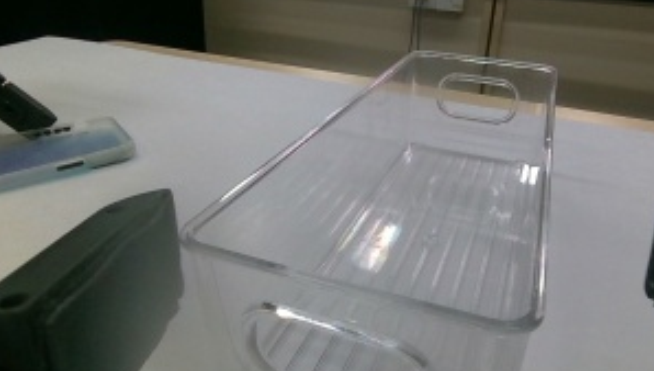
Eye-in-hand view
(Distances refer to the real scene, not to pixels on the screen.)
> How much is the distance from the point at 328,29 to the point at 626,209?
Roughly 57.4 in.
> Need depth of the point at 582,38 from the camera.
Roughly 52.5 in.
> Range to the point at 235,20?
Roughly 68.4 in.
> The point at 626,209 or the point at 328,29: which one is farther away from the camera?
The point at 328,29.
> Give the depth of the point at 321,268 relative to the camera.
Roughly 9.4 in.
> Camera-to-point at 558,141 range?
Roughly 14.4 in.
